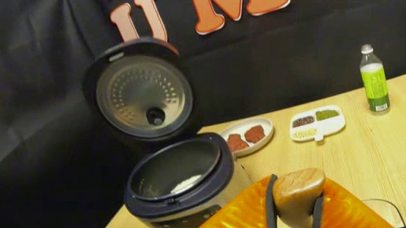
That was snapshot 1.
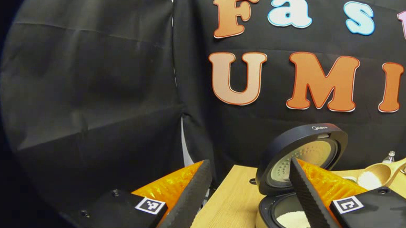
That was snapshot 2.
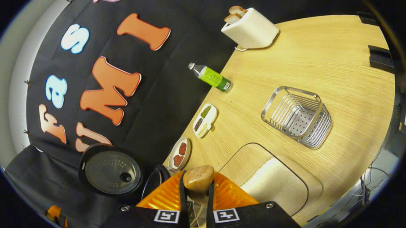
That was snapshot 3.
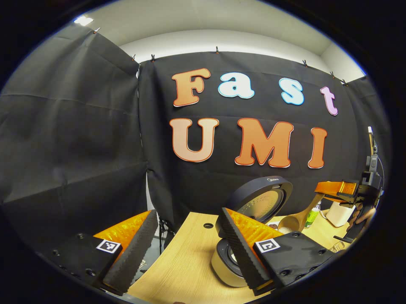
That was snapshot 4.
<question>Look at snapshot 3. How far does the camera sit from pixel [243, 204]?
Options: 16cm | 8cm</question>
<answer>8cm</answer>
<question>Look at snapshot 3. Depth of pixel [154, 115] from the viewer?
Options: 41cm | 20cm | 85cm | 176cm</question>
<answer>85cm</answer>
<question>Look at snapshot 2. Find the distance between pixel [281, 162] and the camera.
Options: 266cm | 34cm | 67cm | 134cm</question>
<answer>34cm</answer>
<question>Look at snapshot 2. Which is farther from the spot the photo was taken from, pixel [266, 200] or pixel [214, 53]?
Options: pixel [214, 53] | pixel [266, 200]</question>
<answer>pixel [214, 53]</answer>
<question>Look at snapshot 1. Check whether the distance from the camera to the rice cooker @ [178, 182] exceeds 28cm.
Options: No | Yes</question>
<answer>Yes</answer>
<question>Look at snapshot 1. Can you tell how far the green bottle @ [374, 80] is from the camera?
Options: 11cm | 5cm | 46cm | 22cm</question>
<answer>46cm</answer>
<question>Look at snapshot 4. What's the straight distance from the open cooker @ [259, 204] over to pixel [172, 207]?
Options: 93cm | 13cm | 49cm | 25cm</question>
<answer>93cm</answer>
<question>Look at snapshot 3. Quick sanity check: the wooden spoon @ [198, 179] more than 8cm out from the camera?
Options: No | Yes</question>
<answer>Yes</answer>
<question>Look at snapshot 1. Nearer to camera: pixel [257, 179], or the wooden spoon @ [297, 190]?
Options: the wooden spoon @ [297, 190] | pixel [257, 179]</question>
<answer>the wooden spoon @ [297, 190]</answer>
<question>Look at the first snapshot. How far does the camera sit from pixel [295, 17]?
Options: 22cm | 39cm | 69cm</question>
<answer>69cm</answer>
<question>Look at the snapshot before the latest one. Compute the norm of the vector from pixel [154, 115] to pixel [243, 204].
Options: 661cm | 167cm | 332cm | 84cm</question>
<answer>84cm</answer>
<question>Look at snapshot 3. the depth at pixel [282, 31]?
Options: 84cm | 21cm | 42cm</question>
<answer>42cm</answer>
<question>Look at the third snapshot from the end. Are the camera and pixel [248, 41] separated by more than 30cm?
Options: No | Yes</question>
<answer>Yes</answer>
